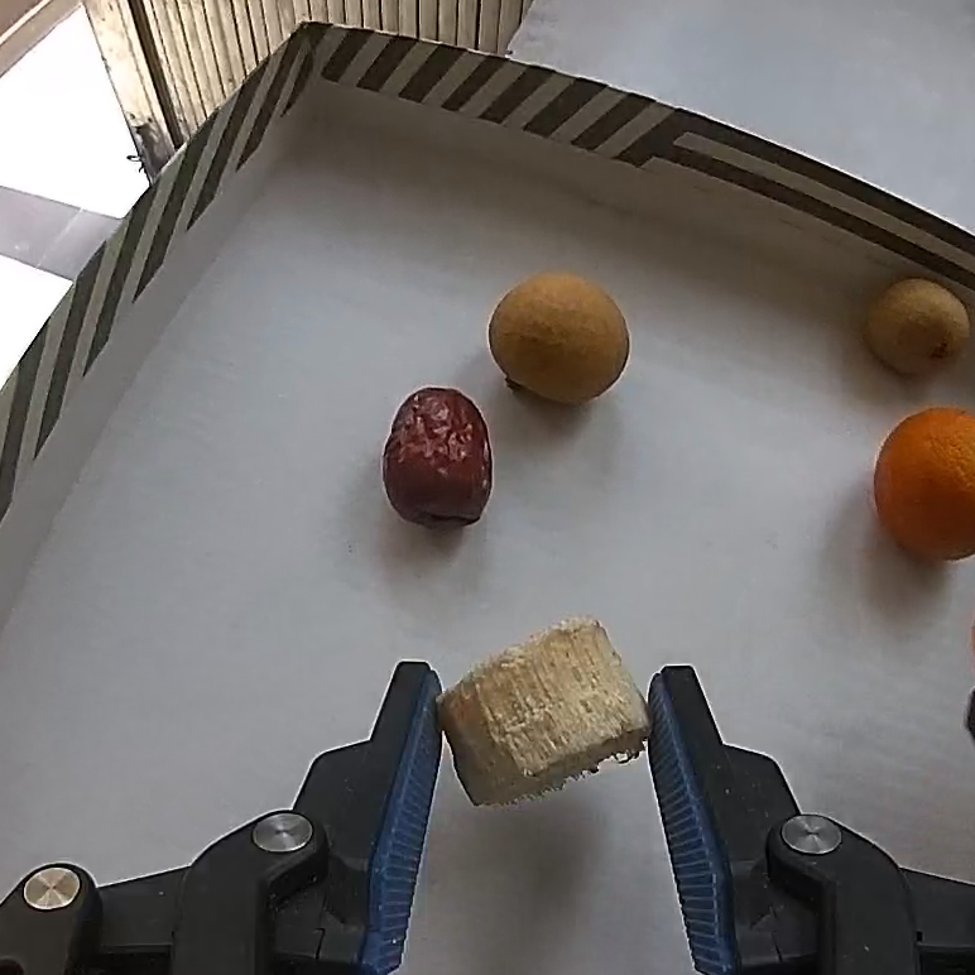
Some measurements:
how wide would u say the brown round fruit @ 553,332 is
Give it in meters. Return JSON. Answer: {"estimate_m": 0.028}
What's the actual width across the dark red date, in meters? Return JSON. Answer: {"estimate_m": 0.020}
